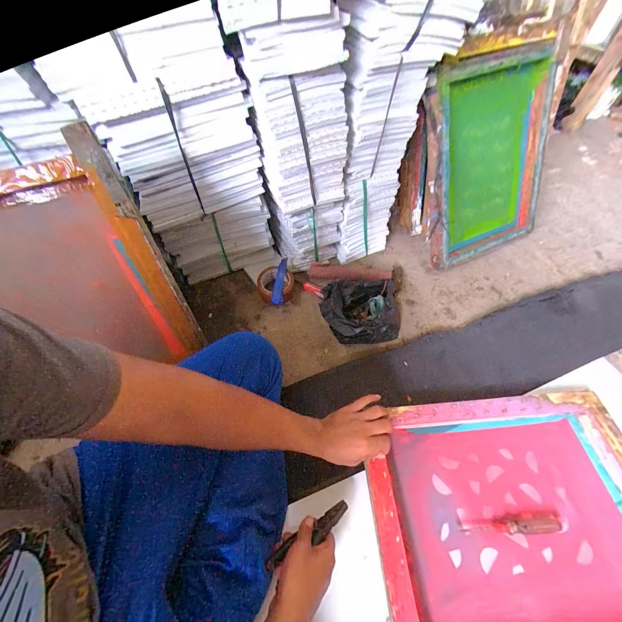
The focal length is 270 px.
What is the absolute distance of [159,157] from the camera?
0.52 metres

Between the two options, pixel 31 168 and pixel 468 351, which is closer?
pixel 31 168

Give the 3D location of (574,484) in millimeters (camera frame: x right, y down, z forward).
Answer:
(475, 312, 492)

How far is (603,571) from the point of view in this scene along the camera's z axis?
424 millimetres

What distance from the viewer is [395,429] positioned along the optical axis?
55.9 cm

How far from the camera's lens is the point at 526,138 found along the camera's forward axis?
0.71 meters

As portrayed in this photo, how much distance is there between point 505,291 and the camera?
0.74 metres

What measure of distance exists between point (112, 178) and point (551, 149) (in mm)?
1425

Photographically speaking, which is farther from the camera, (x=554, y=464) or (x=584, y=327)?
(x=584, y=327)

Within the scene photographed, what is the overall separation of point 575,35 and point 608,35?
2.062ft

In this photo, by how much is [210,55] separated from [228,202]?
264 mm

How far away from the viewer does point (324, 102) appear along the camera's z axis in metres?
0.50

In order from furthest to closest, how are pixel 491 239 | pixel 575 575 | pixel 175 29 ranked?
pixel 491 239, pixel 575 575, pixel 175 29

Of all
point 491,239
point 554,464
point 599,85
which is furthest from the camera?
point 599,85

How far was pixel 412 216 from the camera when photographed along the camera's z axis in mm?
814

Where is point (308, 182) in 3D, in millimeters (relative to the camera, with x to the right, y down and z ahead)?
(-7, -280, 594)

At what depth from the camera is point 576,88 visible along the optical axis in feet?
3.51

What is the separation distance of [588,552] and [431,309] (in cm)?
50.1

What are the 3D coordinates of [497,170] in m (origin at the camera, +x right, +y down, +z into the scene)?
(0.502, -0.379, 0.736)

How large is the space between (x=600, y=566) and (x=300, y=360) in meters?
0.60

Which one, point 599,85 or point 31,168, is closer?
point 31,168

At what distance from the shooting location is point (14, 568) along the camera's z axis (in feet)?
0.78

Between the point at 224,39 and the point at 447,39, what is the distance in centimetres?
37.4
